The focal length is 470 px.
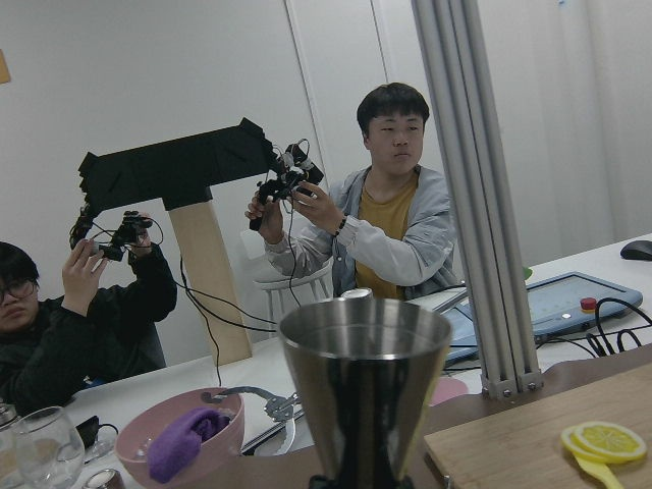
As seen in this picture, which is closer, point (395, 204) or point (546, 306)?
point (546, 306)

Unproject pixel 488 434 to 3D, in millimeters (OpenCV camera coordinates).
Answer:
(168, 195, 493)

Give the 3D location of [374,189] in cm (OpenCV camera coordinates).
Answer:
(14.4, -17.3, 143.4)

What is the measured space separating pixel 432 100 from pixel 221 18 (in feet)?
6.740

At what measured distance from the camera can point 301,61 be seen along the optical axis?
233.7 cm

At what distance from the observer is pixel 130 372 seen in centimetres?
136.0

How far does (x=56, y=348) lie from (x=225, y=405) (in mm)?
568

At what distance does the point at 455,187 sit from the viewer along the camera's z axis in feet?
1.730

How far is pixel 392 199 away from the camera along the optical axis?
1402 millimetres

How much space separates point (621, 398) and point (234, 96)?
2163 mm

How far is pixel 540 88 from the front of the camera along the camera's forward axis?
8.476 feet

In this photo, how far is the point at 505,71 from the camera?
253.8 centimetres

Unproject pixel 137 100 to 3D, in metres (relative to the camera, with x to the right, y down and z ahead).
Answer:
(-0.897, -0.696, 2.241)

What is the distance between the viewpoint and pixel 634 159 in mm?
2183

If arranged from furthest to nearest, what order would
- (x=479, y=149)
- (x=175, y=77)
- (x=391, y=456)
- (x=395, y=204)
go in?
1. (x=175, y=77)
2. (x=395, y=204)
3. (x=479, y=149)
4. (x=391, y=456)

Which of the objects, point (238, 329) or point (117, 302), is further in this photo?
point (117, 302)

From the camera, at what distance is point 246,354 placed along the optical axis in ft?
3.790

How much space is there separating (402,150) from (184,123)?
1.382 meters

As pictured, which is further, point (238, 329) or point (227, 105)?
point (227, 105)

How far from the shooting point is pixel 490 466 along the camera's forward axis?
448 mm

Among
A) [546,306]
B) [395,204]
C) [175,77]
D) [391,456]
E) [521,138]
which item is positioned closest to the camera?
[391,456]

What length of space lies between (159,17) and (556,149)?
2.139 meters

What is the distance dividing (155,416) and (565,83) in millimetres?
2370
